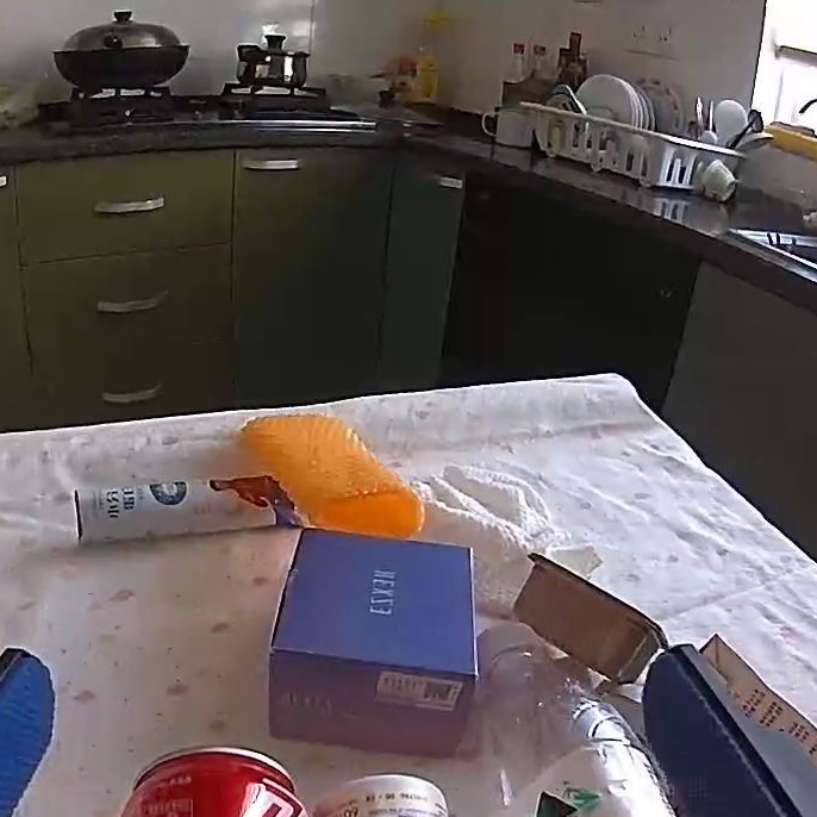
Q1. Assuming the lens faces south, is the tube west or east of the orange roll?
A1. east

Q2. If the aim is to nudge the tube so it ends up further from the orange roll, should the gripper contact the tube on its left or right side from the camera's perspective?
A2. right

